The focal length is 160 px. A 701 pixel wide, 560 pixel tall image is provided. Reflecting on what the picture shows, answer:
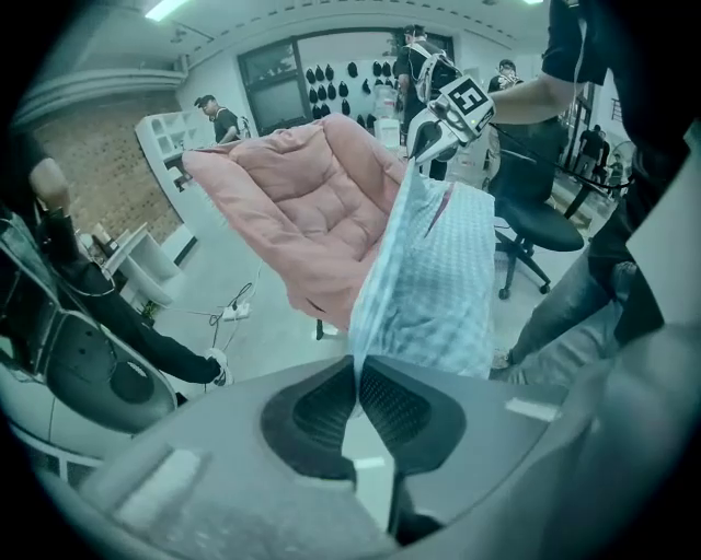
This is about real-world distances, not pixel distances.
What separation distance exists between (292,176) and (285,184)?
0.038 metres

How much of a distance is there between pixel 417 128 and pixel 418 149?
0.141 feet

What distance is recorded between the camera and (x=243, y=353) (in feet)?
2.672

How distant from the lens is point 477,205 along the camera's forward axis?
42.0 cm

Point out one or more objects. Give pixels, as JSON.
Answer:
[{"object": "cloth", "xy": [433, 273]}]

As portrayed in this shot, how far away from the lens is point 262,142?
355 millimetres

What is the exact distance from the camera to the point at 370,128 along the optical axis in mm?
2312

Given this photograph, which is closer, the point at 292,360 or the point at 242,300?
the point at 292,360

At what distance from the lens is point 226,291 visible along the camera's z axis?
1.149m

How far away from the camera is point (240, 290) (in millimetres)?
1133

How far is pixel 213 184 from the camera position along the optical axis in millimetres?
245

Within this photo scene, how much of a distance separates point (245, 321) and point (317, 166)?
1.012 meters

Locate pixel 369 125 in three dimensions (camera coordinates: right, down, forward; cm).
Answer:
(27.3, -256.3, 227.7)

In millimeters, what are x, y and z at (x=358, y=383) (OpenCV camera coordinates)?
(3, 75, 100)

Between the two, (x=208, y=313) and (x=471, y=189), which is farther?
(x=208, y=313)

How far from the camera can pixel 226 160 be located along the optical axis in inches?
12.04

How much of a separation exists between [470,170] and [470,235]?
291.3cm

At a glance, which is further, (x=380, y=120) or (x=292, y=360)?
(x=380, y=120)
